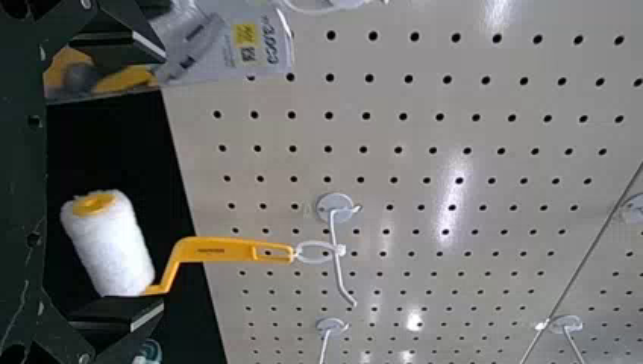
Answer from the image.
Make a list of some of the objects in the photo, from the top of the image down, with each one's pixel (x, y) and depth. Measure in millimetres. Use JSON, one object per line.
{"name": "white pegboard", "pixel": [484, 146], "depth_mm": 270}
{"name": "white metal hook", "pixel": [334, 208], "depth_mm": 298}
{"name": "white paint roller", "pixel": [102, 226], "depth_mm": 221}
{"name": "white metal hook", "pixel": [564, 325], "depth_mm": 390}
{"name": "white metal hook", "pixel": [332, 326], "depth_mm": 389}

